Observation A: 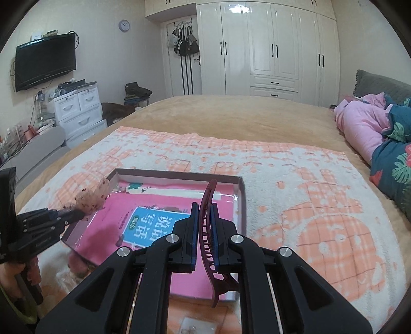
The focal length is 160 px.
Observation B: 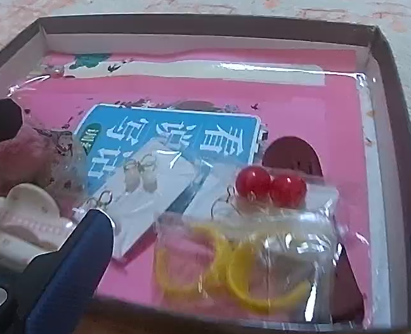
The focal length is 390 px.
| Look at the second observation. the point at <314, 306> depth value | 5 inches |
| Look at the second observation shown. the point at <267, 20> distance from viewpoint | 11 inches |
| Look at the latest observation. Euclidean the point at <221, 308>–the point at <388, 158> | 5 inches |
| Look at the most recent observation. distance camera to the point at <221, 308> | 6 inches |
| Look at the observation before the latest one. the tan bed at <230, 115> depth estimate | 32 inches |
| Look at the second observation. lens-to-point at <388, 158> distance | 8 inches |
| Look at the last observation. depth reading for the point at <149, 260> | 7 inches |
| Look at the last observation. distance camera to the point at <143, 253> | 8 inches |
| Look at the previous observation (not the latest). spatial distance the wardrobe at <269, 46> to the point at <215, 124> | 85 inches |
